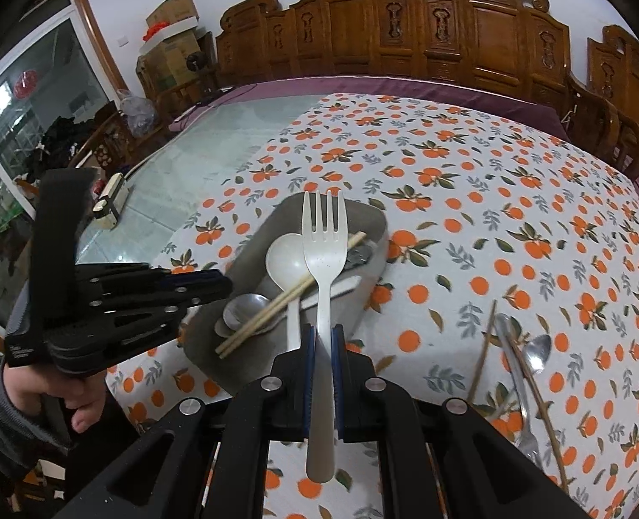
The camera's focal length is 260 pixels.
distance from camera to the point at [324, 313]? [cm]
I'd estimate 12.9 centimetres.
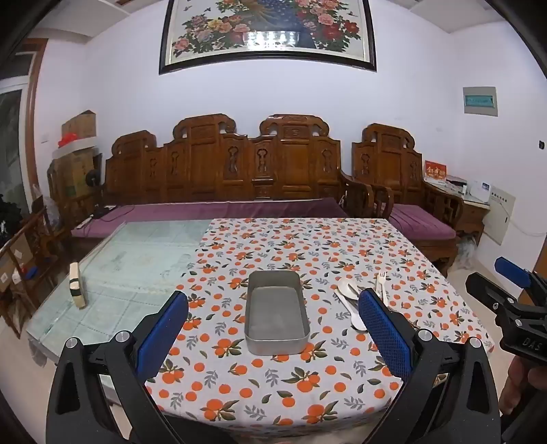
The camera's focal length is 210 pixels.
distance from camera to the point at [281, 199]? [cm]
I'd estimate 153.7 centimetres.
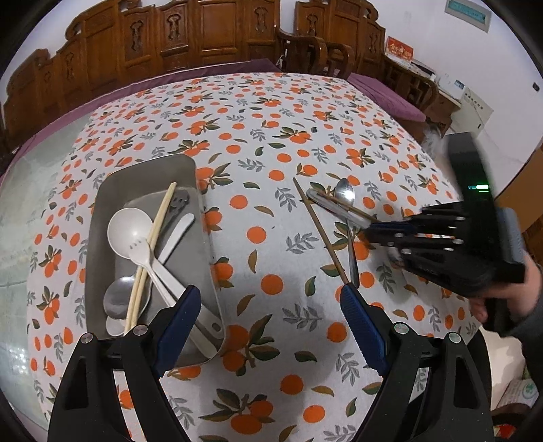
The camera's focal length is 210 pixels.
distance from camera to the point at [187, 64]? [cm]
I'd estimate 80.2 centimetres.
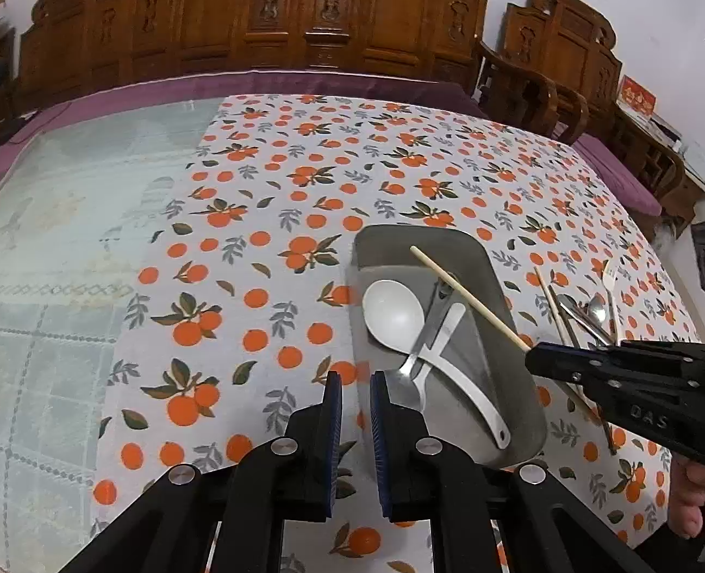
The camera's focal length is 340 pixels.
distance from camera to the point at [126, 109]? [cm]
I'd estimate 77.4 centimetres.
